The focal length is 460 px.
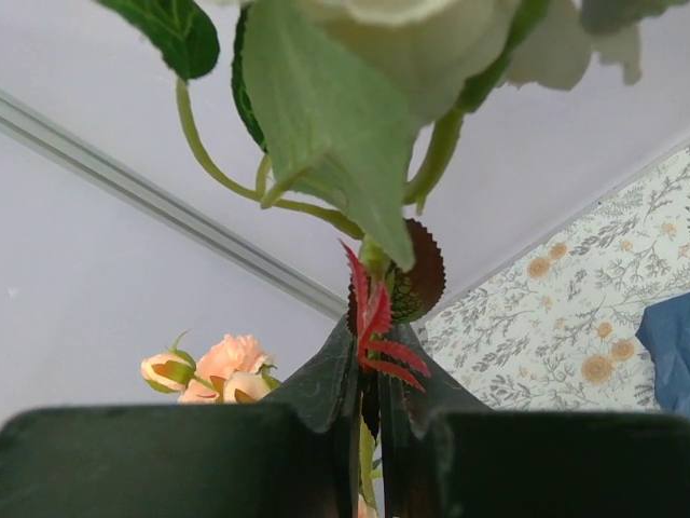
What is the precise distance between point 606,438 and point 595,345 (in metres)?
0.653

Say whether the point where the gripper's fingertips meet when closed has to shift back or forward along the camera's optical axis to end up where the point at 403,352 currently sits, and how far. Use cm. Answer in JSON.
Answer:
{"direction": "back", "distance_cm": 4.7}

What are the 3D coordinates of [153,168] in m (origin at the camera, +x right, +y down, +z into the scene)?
(-0.258, -0.122, 0.654)

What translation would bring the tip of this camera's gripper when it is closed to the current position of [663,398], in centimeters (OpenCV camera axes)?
(34.3, 13.5, 33.1)

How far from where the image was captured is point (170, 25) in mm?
96

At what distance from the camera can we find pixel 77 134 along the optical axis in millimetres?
618

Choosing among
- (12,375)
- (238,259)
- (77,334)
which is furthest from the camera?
(238,259)

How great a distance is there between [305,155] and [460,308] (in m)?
0.765

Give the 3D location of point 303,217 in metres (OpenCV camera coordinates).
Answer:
(-0.061, -0.063, 0.712)

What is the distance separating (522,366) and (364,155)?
66.0cm

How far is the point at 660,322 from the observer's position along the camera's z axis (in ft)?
1.692

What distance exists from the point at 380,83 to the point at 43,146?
64.6 cm

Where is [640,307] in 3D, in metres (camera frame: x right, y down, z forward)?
(0.387, 0.063, 0.570)

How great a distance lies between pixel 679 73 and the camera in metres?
0.573

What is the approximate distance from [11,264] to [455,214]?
562 millimetres

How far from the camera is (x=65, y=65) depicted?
564mm

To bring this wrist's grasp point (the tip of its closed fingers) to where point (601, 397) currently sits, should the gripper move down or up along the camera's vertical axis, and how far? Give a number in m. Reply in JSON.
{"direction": "down", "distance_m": 0.154}

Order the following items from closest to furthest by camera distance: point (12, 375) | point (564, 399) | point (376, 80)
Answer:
point (376, 80), point (12, 375), point (564, 399)

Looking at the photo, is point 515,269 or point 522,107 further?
point 515,269

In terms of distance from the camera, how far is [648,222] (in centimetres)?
62.0

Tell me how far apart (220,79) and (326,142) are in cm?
55.5

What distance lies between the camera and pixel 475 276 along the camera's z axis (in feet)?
2.653

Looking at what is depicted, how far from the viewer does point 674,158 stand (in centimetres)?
63.8

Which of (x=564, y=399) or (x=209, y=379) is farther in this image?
(x=564, y=399)

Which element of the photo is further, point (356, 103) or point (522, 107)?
point (522, 107)

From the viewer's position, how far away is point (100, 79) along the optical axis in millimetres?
575

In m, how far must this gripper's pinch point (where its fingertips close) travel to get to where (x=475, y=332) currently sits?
0.653
